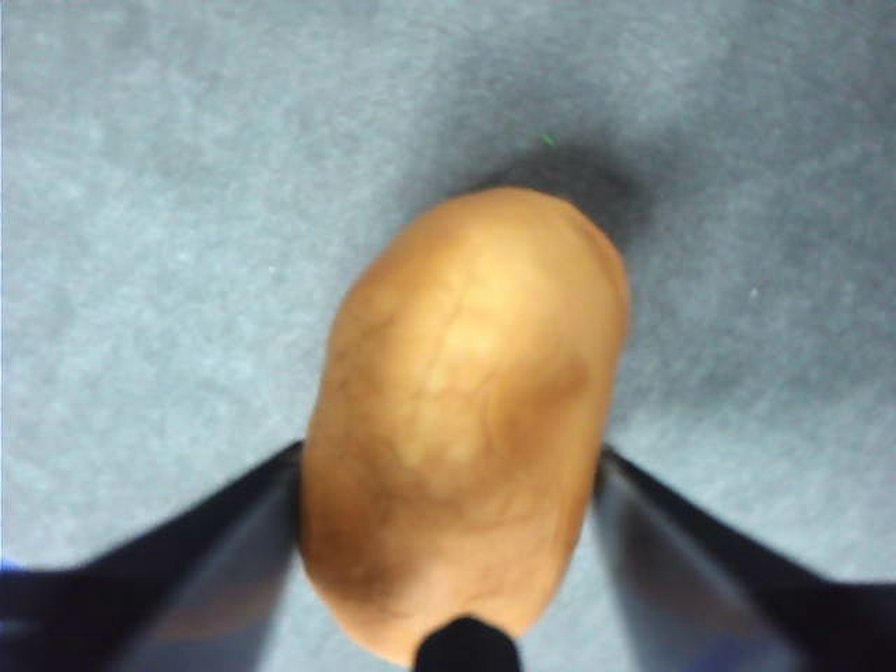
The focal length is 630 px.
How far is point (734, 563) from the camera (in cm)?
8.6
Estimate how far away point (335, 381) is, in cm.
10.3
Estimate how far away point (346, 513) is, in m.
0.098
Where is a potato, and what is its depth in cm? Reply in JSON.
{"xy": [473, 346], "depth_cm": 9.3}
